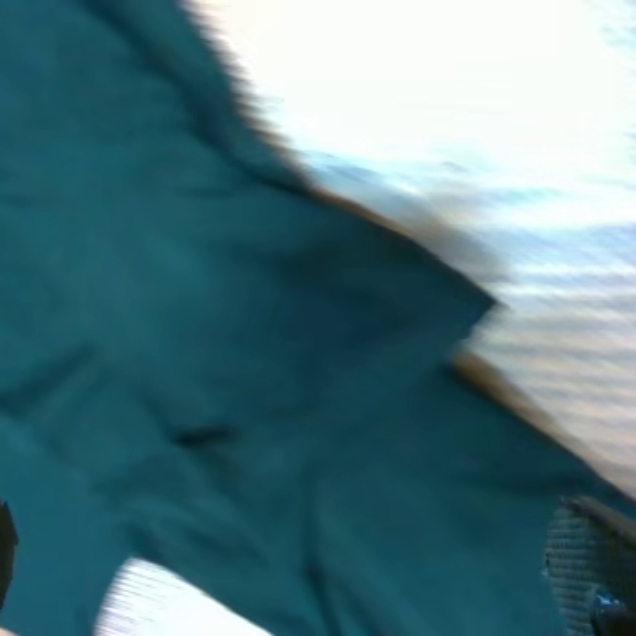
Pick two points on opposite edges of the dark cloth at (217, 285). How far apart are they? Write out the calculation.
Actual size ~ 24.1 cm
Edge pixels: (217, 62), (217, 598)
Size in the image = 598 - 62 = 536 px
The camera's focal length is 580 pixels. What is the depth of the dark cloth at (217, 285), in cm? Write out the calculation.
Depth = focal length * actual size / size in the image = 580 * 24.1 / 536 = 26.1 cm
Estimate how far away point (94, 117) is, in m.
0.234
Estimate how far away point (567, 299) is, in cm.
20.5
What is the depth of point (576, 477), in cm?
21.9
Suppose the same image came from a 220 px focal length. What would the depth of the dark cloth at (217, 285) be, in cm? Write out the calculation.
Depth = focal length * actual size / size in the image = 220 * 24.1 / 536 = 9.9 cm
